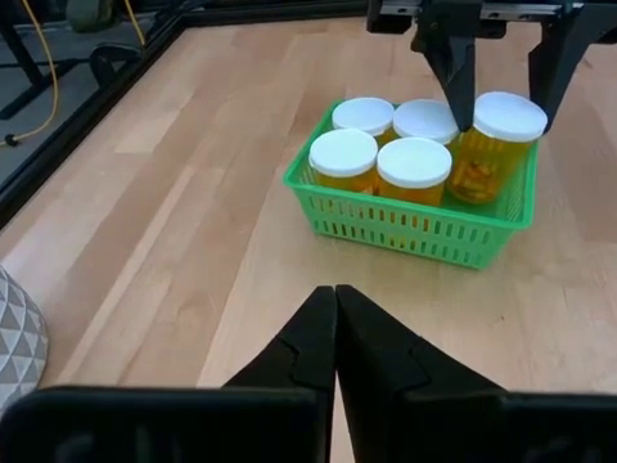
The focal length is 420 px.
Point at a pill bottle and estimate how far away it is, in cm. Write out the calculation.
Location: (504, 134)
Opposite edges: (470, 201), (519, 95)
Apparent span = √((519 − 470)² + (201 − 95)²) = 117 px
Real span ≈ 7.6 cm
Depth = focal length × real span / apparent span = 420 × 7.6 / 117 = 27.3 cm
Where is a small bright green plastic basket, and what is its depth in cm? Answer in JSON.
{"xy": [458, 233], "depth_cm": 25.2}
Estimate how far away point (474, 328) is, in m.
0.249
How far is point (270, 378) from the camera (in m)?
0.061
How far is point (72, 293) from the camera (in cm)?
31.0
